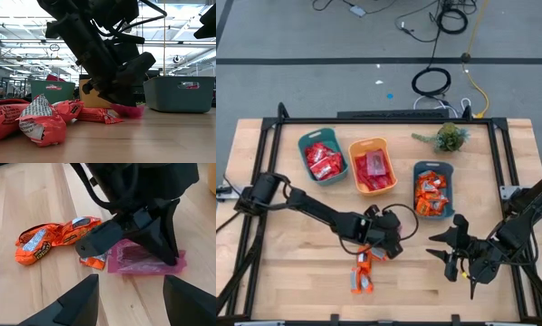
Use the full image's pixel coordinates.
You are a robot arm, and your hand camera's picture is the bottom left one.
Prompt: tool tip to the pale pink packet near (128, 262), distance please
[cm]
Response: 17.5 cm

